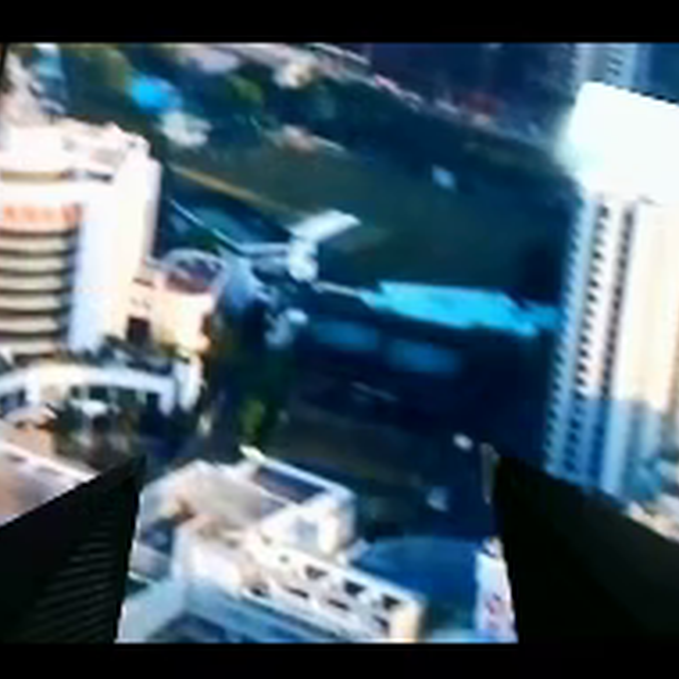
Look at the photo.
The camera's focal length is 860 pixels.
| the point at (419,184) depth value | 312 mm |
| dist the point at (26,130) to the point at (369,248) | 134 mm |
| dist the point at (58,148) to the point at (369,494) | 170 mm |
| range the point at (419,184) to the point at (434,623) | 158 mm |
